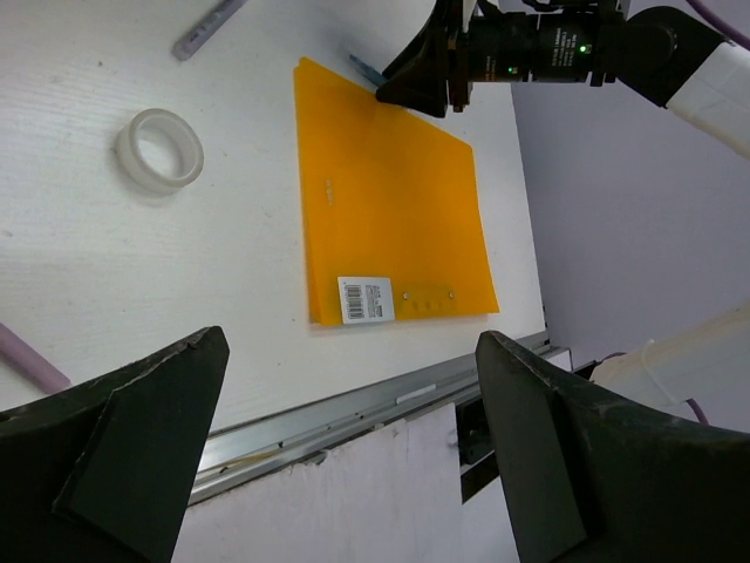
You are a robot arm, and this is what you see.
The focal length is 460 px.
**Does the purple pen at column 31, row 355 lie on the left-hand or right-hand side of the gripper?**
Left.

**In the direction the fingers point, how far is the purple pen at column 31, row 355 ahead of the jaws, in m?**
0.039 meters.

